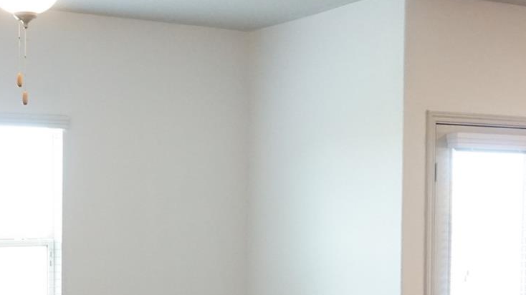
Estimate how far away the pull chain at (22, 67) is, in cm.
328.7
